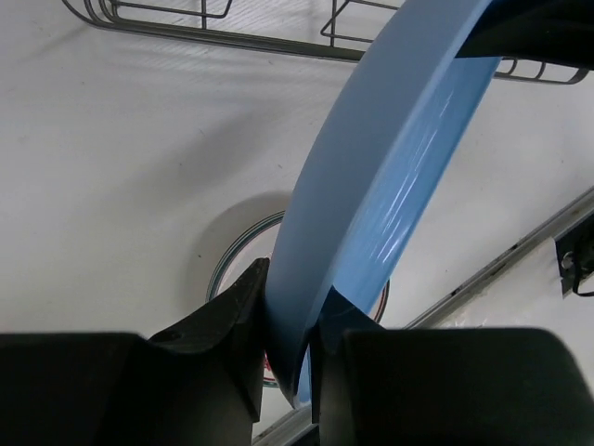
Q1. which one is more distant pixel <510, 320> or pixel <303, 77>
A1. For pixel <510, 320> versus pixel <303, 77>, the deeper object is pixel <510, 320>.

Q2. What depth does the camera see pixel <553, 200> at in centimeters?
A2. Looking through the camera, pixel <553, 200> is about 52.4 centimeters away.

Q3. What depth would a depth sensor at the camera report for pixel <274, 403> in centimeters?
A3. By my estimate, pixel <274, 403> is 43.7 centimeters from the camera.

Q4. Quick one: depth of pixel <351, 338> in centimeters?
A4. The distance between the camera and pixel <351, 338> comes out to 3.4 centimeters.

Q5. I want to know how far pixel <303, 77> is from pixel <433, 428>. Give it in centimeters.
A5. A straight line from pixel <303, 77> to pixel <433, 428> would be 34.6 centimeters long.

Q6. Which is nearest the camera out of pixel <93, 205> and pixel <433, 428>?
A6. Between pixel <93, 205> and pixel <433, 428>, the one closer to the camera is pixel <433, 428>.

Q7. Estimate how far pixel <351, 338> lies from pixel <93, 205> in the physical scene. Give it in centimeters.
A7. The vector from pixel <93, 205> to pixel <351, 338> has a length of 32.3 centimeters.

Q8. Measure the straight-line distance from pixel <274, 403> to pixel <510, 320>. Give it in centimeters.
A8. Between pixel <274, 403> and pixel <510, 320>, the distance is 38.9 centimeters.

